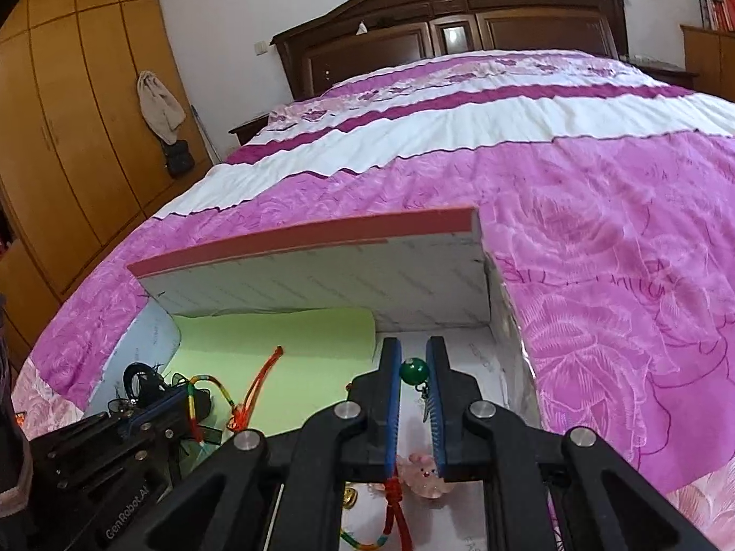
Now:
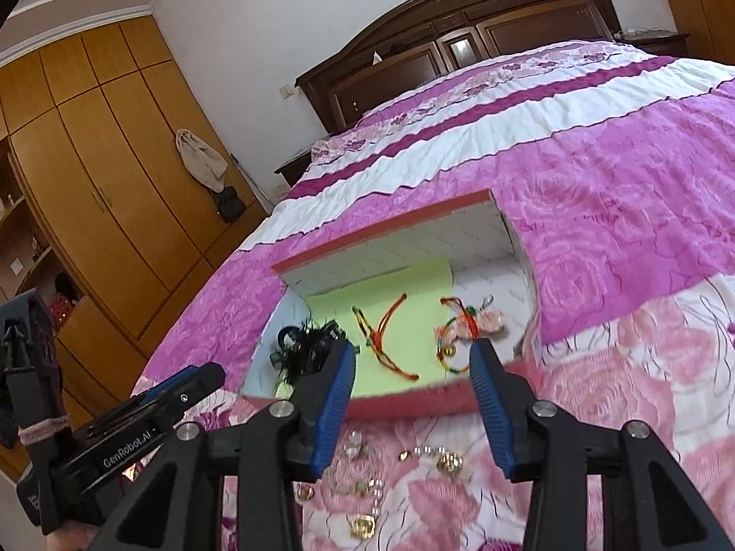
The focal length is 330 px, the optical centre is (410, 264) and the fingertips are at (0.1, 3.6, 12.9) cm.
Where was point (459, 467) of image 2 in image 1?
out of view
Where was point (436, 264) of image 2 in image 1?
[356, 315]
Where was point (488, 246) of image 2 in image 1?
[446, 304]
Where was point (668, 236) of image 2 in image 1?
out of view
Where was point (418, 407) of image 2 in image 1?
out of view
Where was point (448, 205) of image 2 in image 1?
[391, 224]
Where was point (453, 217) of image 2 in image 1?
[395, 246]
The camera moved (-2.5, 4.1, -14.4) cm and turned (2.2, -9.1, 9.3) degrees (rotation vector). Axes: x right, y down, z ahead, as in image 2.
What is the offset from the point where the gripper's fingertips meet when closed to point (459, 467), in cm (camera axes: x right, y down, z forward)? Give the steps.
Same point in image 1: out of view, so can't triangulate
Estimated depth: about 18.2 cm
Right of the camera: about 3.1 cm
Down from the camera: about 13.1 cm
From the fingertips = (right, down, depth) - fingertips = (3.1, 13.1, 18.2) - (0.1, 3.6, 12.9) = (3.0, 9.5, 5.3) cm
Would closing now pinch that exact spot? no
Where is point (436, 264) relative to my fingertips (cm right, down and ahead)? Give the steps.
Same point in image 1: (356, 315)
Lens distortion: small
With the camera's turn undone = (356, 315) rotated by (-2.2, 9.1, -9.3) degrees = (418, 331)
Shift in y = 331 - 264 = 67 px
Pixels from centre = 331 - 264 = 67 px
Depth = (focal length * move down - pixels from centre * move ahead) / shift = (330 * 4.1 - 67 * (-14.4)) / 67 = (1353 - (-964.8)) / 67 = 2317.8 / 67 = 34.6 cm
Right of the camera = (x - centre x) * depth / focal length = (436 - 410) * 34.6 / 330 = 2.7 cm
Down from the camera = (y - centre y) * depth / focal length = (264 - 264) * 34.6 / 330 = 0.0 cm
From the fingertips = (right, down, depth) - fingertips = (2.7, 0.0, 34.6) - (0.1, 3.6, 12.9) = (2.6, -3.6, 21.7) cm
Would closing now pinch that exact spot? no
